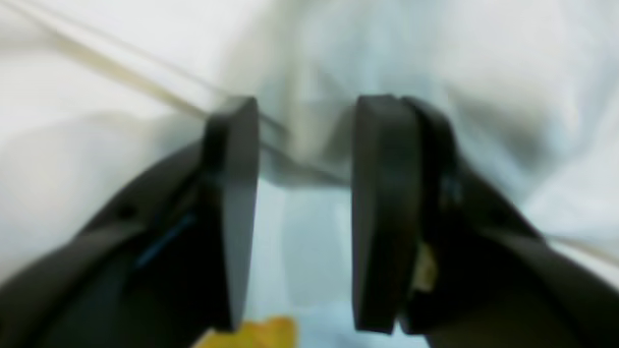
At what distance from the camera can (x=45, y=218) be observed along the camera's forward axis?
13.6 centimetres

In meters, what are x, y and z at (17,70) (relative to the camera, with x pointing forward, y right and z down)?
(0.130, -0.068, -0.024)

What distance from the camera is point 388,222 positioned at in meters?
0.091

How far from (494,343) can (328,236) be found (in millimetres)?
83

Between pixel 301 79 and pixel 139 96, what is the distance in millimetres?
42

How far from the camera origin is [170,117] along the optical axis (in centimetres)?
14.8

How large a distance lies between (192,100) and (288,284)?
0.057 meters

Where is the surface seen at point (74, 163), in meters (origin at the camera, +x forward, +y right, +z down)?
(0.138, -0.058, -0.003)

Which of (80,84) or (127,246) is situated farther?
(80,84)

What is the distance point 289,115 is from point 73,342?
9.1 cm

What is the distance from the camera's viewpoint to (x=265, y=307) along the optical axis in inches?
6.16

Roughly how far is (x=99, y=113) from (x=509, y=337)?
0.109 metres

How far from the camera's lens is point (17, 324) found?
0.206 ft

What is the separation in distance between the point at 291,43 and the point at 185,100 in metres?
0.032

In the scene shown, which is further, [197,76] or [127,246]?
[197,76]

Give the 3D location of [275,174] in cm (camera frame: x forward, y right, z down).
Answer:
(15.0, -0.9, 0.0)

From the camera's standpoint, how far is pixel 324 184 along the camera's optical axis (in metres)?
0.157

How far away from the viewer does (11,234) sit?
0.435 ft

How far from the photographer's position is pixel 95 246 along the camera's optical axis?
3.04 inches

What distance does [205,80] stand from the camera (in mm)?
148
